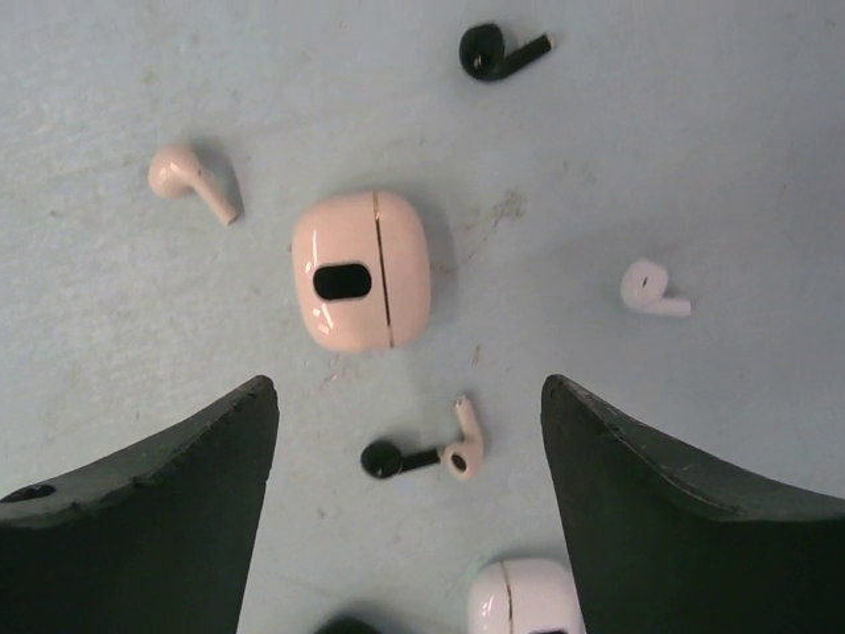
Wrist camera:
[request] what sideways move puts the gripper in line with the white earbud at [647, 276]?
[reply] right 0.087 m
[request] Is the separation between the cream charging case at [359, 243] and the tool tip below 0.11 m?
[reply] yes
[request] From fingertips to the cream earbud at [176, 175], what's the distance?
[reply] ~0.104 m
